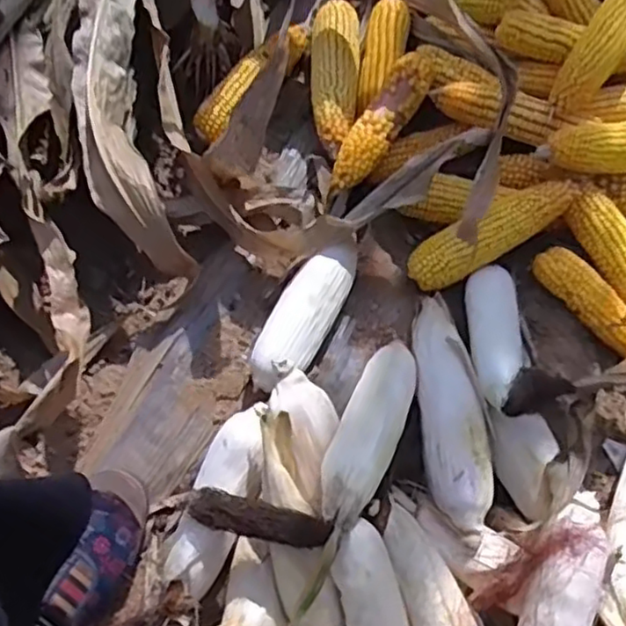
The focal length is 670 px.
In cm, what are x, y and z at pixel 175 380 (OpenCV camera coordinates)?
(-14.3, 7.0, 68.9)

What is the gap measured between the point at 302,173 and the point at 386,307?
0.19 meters

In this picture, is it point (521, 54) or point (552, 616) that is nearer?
point (552, 616)

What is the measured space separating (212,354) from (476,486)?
0.29 m

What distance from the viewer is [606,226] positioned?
70.2cm

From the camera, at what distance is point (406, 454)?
0.64 meters

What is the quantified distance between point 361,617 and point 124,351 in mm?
377

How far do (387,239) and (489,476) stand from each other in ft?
0.97

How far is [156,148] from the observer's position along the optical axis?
32.55 inches

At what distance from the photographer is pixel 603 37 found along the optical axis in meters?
0.70

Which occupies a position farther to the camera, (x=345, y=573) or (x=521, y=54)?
(x=521, y=54)

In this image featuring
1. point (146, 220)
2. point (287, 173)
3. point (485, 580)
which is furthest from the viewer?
point (287, 173)

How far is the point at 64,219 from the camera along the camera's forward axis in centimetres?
71.6

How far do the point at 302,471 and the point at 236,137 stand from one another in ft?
1.01

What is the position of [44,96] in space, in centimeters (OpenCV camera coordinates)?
(-28.9, -23.3, 71.8)

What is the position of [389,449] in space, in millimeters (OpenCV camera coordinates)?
(68, 123, 599)

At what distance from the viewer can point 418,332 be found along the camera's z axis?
691 millimetres

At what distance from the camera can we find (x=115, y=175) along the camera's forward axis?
0.66 metres

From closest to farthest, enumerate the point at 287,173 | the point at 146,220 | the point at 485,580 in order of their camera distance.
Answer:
the point at 485,580
the point at 146,220
the point at 287,173

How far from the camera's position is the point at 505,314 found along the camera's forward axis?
664 mm

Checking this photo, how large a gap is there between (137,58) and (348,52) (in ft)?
0.79

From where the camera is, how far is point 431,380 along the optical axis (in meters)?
0.64

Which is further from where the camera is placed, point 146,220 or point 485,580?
point 146,220
